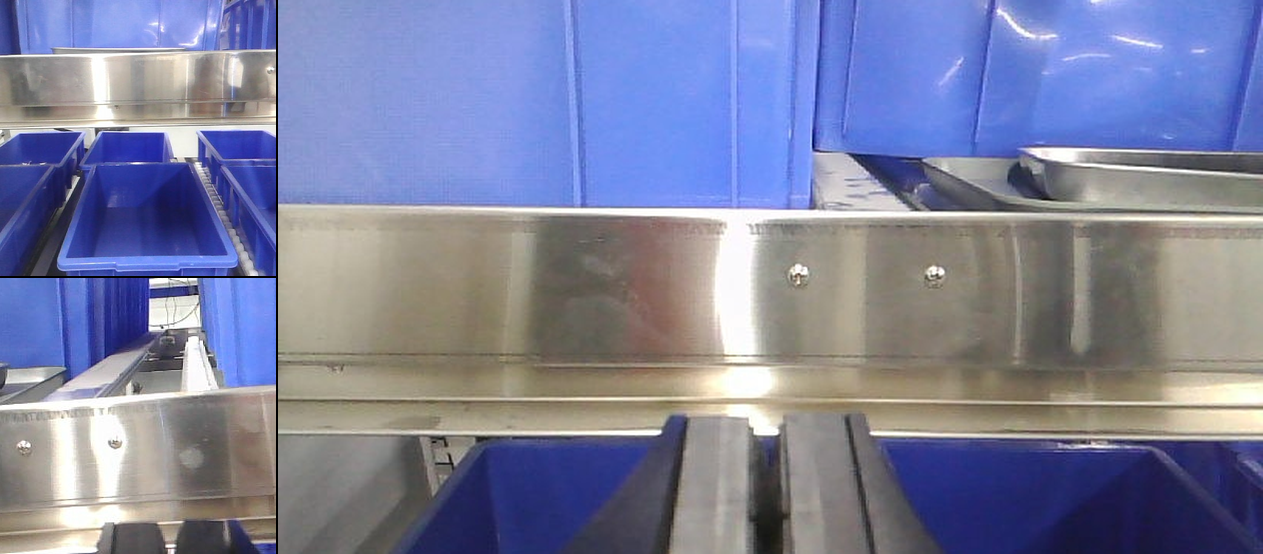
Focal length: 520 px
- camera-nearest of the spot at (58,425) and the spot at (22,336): The spot at (58,425).
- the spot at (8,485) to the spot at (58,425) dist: 0.048 m.
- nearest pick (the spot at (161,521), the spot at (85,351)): The spot at (161,521).
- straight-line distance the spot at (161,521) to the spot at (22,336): 0.345 m.
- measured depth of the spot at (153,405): 0.302 m.
